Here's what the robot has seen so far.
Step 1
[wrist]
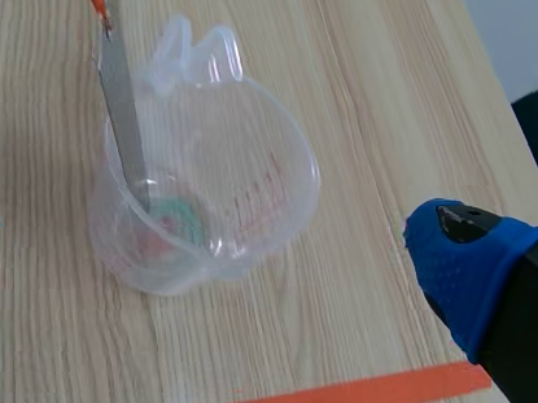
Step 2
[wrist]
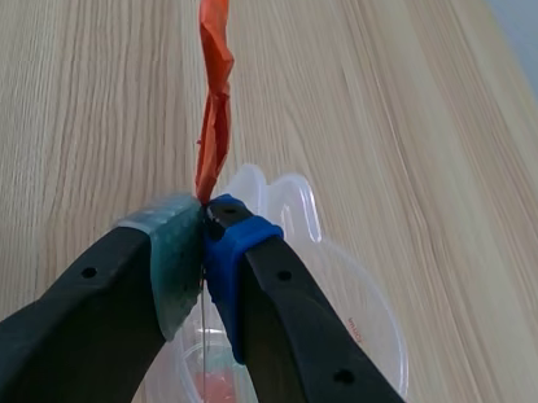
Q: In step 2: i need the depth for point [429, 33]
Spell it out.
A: Fifty-three centimetres
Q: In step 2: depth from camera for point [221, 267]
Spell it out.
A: Eleven centimetres
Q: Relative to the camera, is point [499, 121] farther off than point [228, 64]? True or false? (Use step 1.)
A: True
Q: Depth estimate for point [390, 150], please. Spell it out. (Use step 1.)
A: Forty centimetres
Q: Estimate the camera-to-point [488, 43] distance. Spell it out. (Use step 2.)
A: Fifty-eight centimetres
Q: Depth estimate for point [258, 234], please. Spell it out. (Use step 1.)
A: Twenty-four centimetres
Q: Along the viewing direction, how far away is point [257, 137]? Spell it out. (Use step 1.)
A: Twenty-five centimetres
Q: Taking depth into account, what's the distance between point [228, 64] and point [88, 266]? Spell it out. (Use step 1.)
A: Twelve centimetres
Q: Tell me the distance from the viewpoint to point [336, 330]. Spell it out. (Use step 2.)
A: Seven centimetres
